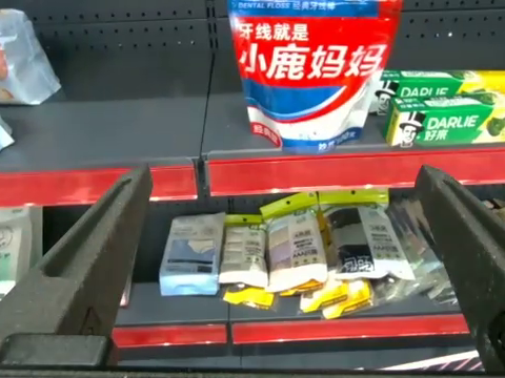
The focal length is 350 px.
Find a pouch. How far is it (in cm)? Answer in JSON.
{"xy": [315, 68], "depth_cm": 31.4}
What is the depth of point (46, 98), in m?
0.49
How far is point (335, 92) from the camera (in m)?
0.33
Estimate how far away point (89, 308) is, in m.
0.08
